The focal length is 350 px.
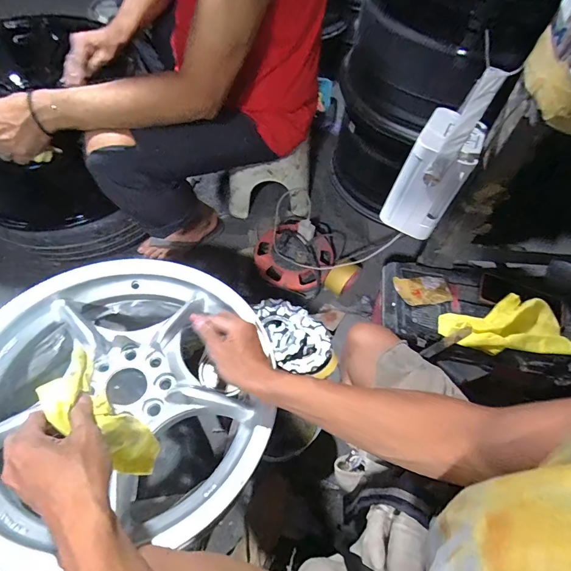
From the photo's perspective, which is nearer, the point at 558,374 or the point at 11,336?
the point at 11,336

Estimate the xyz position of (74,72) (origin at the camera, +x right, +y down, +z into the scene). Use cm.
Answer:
(-44.4, -44.7, 74.2)

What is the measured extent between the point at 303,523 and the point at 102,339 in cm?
48.9

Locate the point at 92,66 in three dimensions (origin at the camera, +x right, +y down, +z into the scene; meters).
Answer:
(-0.410, -0.466, 0.751)

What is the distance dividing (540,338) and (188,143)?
75.1 cm

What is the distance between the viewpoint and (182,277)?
0.594m

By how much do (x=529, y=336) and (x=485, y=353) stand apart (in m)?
0.094

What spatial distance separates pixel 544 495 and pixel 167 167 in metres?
0.672

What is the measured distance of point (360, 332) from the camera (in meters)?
0.637

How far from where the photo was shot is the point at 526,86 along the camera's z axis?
467mm

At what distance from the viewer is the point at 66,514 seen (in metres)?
0.270

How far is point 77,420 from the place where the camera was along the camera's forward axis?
34.7 cm

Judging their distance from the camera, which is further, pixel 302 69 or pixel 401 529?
pixel 302 69

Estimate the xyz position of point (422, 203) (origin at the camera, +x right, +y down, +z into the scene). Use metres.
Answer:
(0.232, -0.139, 0.599)

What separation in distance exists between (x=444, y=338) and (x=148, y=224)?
2.116 ft

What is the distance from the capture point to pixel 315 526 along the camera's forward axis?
2.125 feet

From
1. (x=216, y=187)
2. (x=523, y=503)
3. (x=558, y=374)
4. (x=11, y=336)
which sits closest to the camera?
(x=523, y=503)

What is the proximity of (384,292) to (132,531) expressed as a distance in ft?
1.913

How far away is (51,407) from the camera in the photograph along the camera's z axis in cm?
35.7

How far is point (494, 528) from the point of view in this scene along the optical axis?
24.3cm

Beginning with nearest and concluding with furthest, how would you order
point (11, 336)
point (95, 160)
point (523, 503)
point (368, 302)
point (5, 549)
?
1. point (523, 503)
2. point (5, 549)
3. point (11, 336)
4. point (95, 160)
5. point (368, 302)

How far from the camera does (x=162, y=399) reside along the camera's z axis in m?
0.489

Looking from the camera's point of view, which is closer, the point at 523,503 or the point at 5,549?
the point at 523,503
